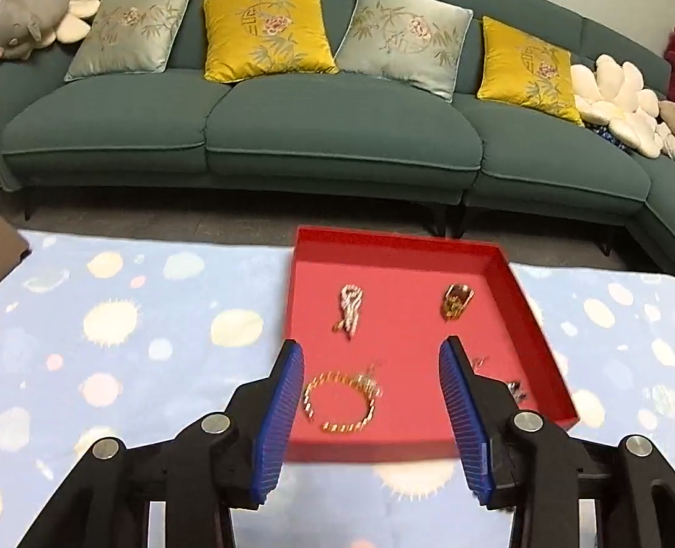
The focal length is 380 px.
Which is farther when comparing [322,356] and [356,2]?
[356,2]

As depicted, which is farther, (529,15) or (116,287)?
(529,15)

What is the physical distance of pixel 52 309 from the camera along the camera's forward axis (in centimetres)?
33.4

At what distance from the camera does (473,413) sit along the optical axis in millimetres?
83

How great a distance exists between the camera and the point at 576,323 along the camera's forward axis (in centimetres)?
40.7

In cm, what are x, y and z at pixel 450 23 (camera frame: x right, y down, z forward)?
(37.3, -85.8, 107.4)

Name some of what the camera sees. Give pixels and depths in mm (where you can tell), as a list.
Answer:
- gold bracelet (341, 402)
- red tray (517, 324): 371 mm
- green sofa (339, 136): 869 mm
- pearl strand (350, 309)

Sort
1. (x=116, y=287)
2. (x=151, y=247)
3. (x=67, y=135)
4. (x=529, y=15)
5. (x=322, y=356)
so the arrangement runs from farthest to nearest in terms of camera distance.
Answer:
(x=529, y=15)
(x=67, y=135)
(x=151, y=247)
(x=116, y=287)
(x=322, y=356)

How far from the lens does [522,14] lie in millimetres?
1191

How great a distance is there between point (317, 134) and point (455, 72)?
632mm

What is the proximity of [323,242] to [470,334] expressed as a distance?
0.186 m

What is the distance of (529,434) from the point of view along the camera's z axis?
69 millimetres

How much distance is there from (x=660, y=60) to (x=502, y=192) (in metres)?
1.566

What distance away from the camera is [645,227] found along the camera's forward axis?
3.254 feet

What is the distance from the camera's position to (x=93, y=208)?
1110 mm

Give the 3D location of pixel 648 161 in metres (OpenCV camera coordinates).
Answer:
(1.160, -0.416, 1.050)

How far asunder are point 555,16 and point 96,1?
1.927m

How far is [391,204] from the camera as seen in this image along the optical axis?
4.272ft
